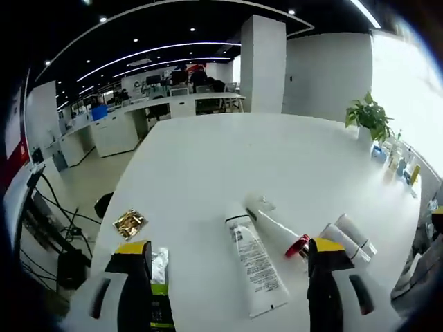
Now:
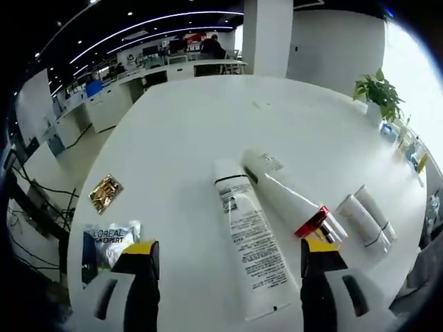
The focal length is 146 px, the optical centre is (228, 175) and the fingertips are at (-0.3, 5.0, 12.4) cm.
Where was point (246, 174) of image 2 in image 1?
[248, 214]
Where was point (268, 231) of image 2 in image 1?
[265, 253]
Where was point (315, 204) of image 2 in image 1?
[296, 234]
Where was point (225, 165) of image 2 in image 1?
[232, 207]
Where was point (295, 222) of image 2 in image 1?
[283, 247]
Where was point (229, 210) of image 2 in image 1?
[236, 240]
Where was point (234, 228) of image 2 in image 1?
[241, 251]
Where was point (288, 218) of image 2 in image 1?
[278, 244]
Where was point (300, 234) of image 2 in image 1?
[288, 255]
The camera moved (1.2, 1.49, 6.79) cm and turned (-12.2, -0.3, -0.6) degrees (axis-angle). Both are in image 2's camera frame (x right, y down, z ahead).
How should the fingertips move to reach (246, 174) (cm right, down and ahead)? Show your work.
Same point in image 1: (248, 214)
Lens distortion: small
Without the rotation = (248, 214) rotated by (12.2, 0.3, 0.6) degrees = (248, 182)
Shift in y = 182 - 174 = 8 px, too small to triangulate
Depth ≈ 17.6 cm
Right of the camera = (x - centre x) * depth / focal length = (246 - 228) * 17.6 / 146 = 2.2 cm
Down from the camera = (y - centre y) * depth / focal length = (174 - 175) * 17.6 / 146 = -0.1 cm
Offset = (right, down, depth) - fingertips = (2.2, -0.1, 17.6) - (-0.3, 5.0, 12.4) = (2.5, -5.1, 5.2) cm
Is that point where the fingertips would close? no
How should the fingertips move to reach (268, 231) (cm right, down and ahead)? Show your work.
Same point in image 1: (265, 253)
Lens distortion: too large to triangulate
Depth ≈ 13.3 cm
Right of the camera ≈ 4.0 cm
Down from the camera ≈ 5.6 cm
Offset = (right, down, depth) - fingertips = (4.0, 5.6, 13.3) - (-0.3, 5.0, 12.4) = (4.3, 0.6, 0.9) cm
Is that point where the fingertips would close? maybe
